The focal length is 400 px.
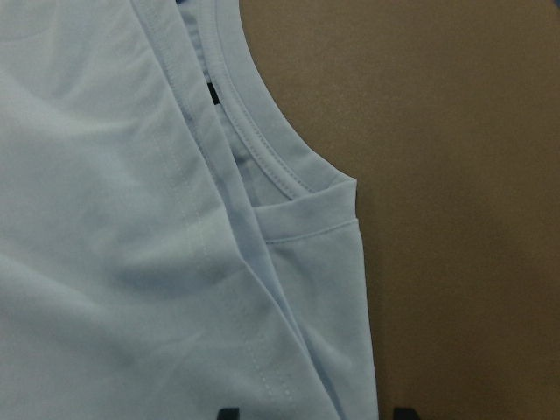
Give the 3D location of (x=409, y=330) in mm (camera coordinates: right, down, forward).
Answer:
(50, 48, 159)

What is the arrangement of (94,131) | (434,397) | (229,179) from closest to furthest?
(434,397)
(229,179)
(94,131)

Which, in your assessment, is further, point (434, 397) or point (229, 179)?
point (229, 179)

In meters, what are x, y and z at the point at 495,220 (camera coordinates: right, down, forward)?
(0.090, 0.005, 0.169)

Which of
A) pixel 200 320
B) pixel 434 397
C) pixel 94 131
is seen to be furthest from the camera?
pixel 94 131

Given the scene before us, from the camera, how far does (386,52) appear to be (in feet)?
0.684

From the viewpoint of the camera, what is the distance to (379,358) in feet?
0.515

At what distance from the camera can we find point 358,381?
154 millimetres

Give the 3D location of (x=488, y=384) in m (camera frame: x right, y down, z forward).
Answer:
(0.076, 0.064, 0.148)

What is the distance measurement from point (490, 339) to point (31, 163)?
9.24 inches

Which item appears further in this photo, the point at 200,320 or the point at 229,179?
the point at 229,179

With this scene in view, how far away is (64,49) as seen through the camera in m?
0.244

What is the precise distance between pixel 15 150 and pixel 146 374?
5.71 inches

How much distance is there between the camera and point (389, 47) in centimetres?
20.9

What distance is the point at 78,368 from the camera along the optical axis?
0.173m

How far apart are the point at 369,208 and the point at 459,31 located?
108mm

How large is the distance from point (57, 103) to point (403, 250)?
0.666 ft

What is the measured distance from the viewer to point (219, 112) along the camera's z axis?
0.690 feet

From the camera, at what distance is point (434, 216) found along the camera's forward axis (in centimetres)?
17.4

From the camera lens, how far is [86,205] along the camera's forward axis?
0.202 metres

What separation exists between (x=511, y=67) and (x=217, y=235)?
0.530 feet

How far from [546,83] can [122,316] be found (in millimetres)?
221

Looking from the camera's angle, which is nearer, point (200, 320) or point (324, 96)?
point (200, 320)
